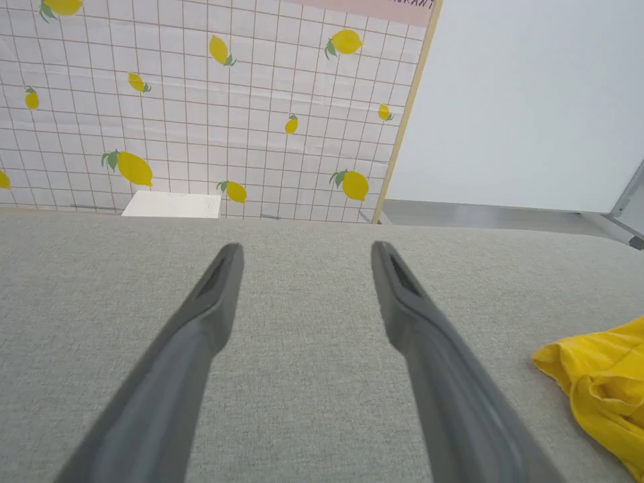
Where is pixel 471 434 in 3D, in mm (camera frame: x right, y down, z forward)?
(25, 33, 58)

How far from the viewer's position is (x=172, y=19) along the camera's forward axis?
62.7 cm

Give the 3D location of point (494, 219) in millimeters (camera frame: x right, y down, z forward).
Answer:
(682, -91, 1343)

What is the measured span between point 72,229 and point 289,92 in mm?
591

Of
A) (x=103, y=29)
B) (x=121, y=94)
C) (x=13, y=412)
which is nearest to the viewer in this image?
(x=13, y=412)

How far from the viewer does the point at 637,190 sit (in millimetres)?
1466

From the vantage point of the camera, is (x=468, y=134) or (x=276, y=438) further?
(x=468, y=134)

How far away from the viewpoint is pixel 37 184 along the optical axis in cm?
75.2

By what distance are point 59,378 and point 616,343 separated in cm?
42.1

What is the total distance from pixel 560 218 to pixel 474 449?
1.748 m

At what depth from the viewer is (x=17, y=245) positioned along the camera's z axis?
282 millimetres

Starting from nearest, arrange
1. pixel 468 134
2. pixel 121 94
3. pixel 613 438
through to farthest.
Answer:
pixel 613 438
pixel 121 94
pixel 468 134

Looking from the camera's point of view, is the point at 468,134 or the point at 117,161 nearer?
the point at 117,161

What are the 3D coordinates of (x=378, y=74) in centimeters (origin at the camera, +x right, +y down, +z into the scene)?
(13.5, -40.3, 78.3)

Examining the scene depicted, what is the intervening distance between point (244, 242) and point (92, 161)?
2.161 feet

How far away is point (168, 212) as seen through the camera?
2.495 ft

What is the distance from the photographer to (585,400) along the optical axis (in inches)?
9.46

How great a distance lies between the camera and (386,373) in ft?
0.786

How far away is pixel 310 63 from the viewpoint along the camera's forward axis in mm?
736

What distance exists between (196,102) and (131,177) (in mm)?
264

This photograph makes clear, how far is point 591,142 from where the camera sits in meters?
1.232

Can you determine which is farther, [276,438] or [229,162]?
[229,162]

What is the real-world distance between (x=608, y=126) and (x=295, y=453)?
156.1 centimetres
